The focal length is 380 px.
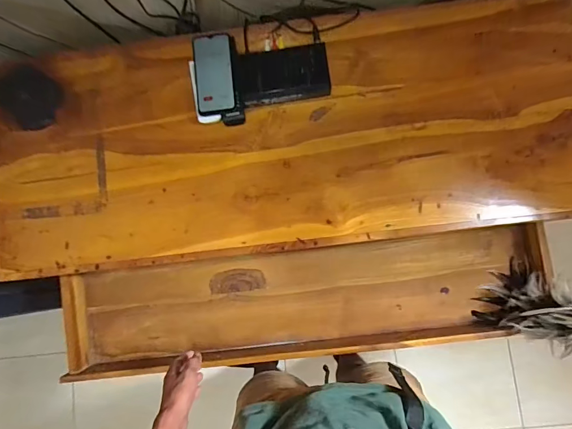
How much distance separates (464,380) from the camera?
1.381 metres

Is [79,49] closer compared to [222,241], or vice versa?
[222,241]

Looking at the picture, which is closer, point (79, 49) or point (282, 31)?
point (282, 31)

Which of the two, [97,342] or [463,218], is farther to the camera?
[97,342]

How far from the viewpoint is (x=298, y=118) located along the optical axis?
28.62 inches

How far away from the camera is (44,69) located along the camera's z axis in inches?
30.49

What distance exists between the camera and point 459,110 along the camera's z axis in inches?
28.17

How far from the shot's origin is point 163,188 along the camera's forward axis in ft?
2.439

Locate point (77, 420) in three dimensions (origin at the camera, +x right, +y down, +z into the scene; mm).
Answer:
(-820, 813, 1482)

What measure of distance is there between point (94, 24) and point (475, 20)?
2.511 feet

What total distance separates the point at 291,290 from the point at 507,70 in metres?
0.611

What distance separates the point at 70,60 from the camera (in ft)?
2.557

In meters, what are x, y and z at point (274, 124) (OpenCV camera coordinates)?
(-0.023, -0.175, 0.732)

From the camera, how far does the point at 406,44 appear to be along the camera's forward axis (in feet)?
2.410

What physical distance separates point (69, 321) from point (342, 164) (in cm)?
66.4

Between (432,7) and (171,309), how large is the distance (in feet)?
2.822

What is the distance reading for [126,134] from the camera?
2.454 ft

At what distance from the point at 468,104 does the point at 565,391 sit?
1.238m

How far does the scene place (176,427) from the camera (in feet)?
1.753

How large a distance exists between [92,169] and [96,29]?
301mm

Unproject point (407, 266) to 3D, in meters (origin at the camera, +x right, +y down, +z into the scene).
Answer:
(0.261, 0.111, 0.811)
